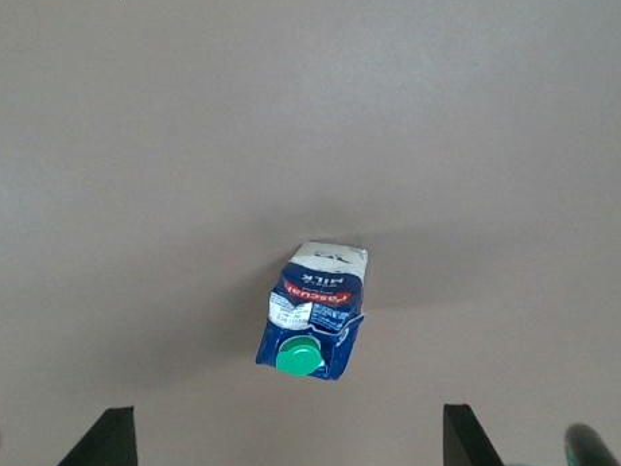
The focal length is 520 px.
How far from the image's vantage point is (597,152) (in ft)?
1.82

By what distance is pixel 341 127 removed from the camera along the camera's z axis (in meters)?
0.56

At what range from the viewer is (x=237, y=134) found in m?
0.57

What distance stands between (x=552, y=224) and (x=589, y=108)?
130 millimetres

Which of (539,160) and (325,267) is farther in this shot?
(539,160)

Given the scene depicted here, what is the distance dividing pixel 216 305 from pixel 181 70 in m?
0.26

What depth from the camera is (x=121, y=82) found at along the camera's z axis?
0.56m

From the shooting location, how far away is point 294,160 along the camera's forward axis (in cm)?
57.1

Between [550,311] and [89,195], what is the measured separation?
0.54 metres

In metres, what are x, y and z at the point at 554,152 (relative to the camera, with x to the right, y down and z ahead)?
(0.265, -0.087, 0.557)

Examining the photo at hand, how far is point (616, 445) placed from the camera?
2.020 feet

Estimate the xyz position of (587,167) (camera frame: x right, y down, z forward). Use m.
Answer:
(0.303, -0.072, 0.558)

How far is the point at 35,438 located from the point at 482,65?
2.237 ft

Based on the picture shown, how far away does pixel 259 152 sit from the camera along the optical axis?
571 millimetres

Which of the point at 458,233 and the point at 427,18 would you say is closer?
the point at 427,18

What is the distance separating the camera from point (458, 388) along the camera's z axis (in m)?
0.61

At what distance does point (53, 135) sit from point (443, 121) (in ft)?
1.40

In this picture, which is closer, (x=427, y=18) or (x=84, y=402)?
(x=427, y=18)

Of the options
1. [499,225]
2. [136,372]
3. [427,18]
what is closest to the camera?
[427,18]

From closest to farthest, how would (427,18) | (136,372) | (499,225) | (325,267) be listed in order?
(325,267), (427,18), (499,225), (136,372)

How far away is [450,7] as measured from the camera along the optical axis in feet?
1.75

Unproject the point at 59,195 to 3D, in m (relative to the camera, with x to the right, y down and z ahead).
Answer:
(-0.281, -0.042, 0.589)

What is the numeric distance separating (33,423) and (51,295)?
167mm
